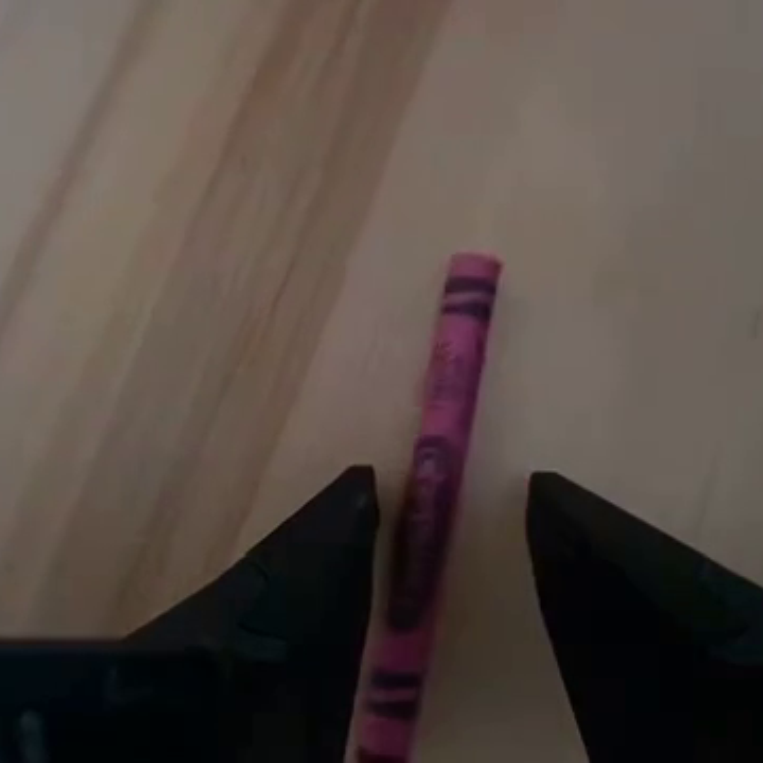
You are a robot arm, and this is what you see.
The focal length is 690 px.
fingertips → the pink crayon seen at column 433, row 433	0.013 metres
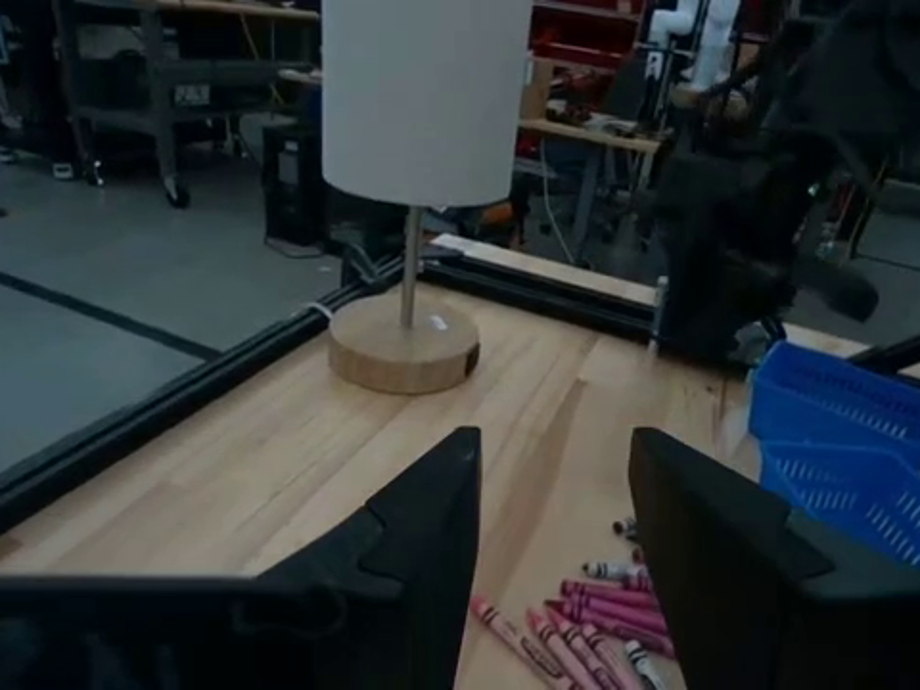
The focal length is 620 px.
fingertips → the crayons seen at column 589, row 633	0.281 metres
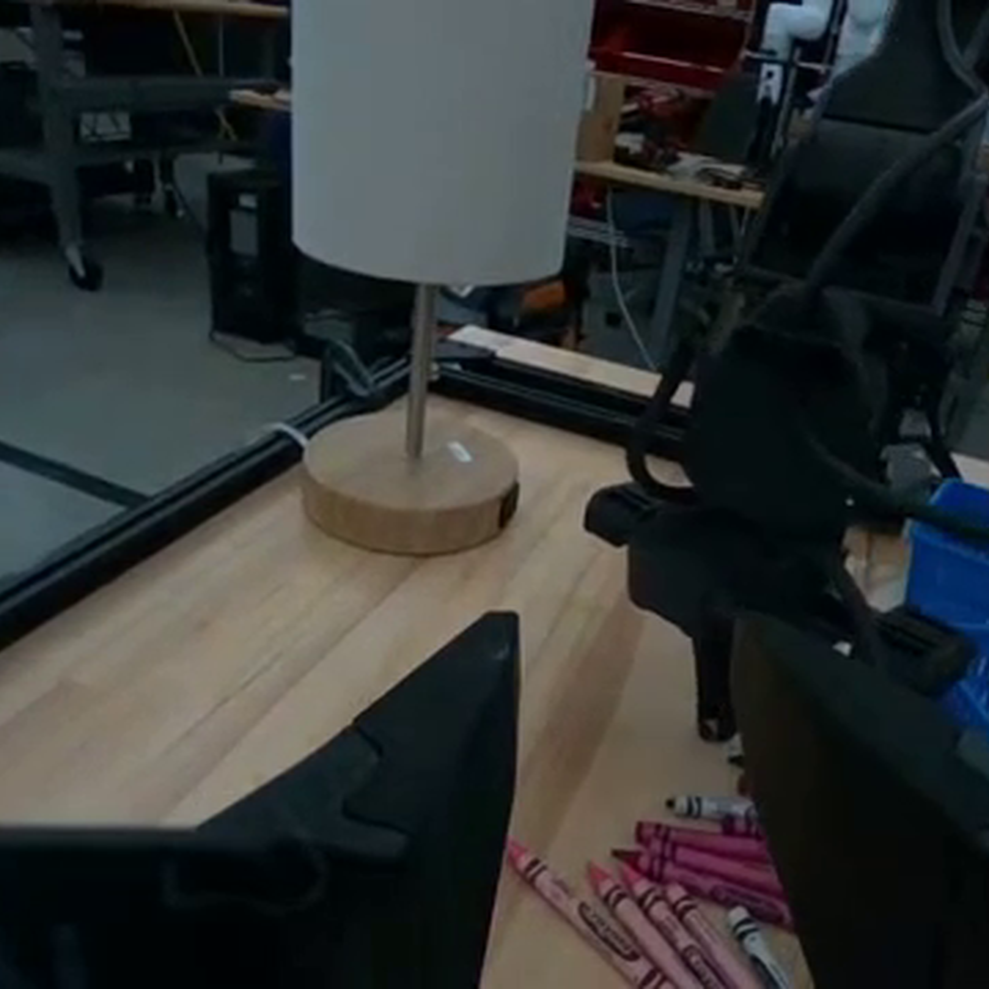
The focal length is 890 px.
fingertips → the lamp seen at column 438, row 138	0.384 metres
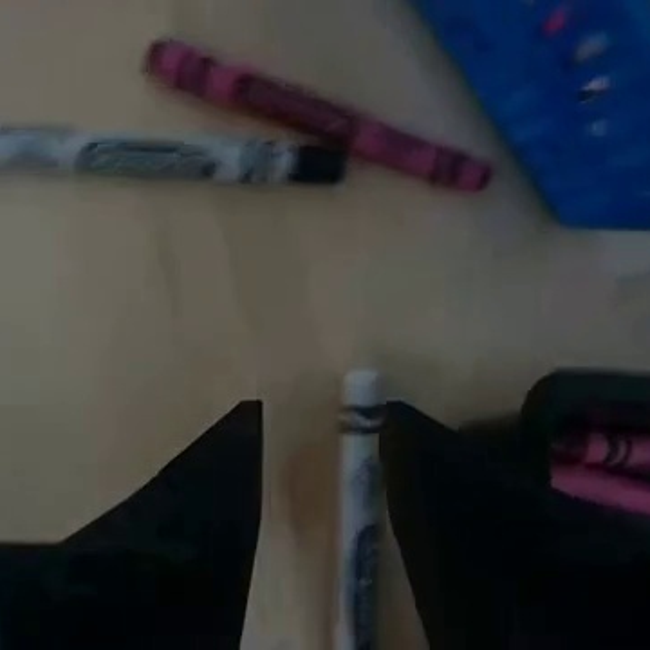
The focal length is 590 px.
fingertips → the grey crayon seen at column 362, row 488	0.030 metres
